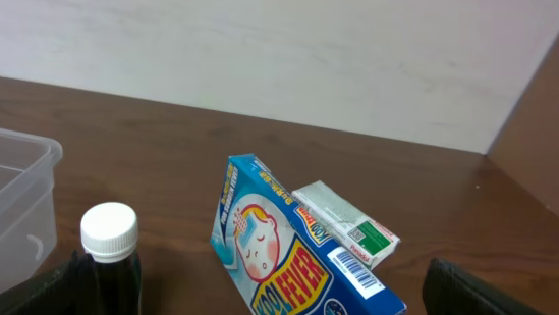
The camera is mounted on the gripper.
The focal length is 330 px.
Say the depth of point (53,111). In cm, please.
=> Looks like 47.9 cm.
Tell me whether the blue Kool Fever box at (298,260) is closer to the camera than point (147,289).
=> Yep.
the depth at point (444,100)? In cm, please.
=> Roughly 64.3 cm from the viewpoint.
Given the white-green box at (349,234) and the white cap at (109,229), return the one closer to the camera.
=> The closer one is the white cap.
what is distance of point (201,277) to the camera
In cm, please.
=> That's 28.8 cm.
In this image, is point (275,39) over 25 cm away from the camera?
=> Yep.
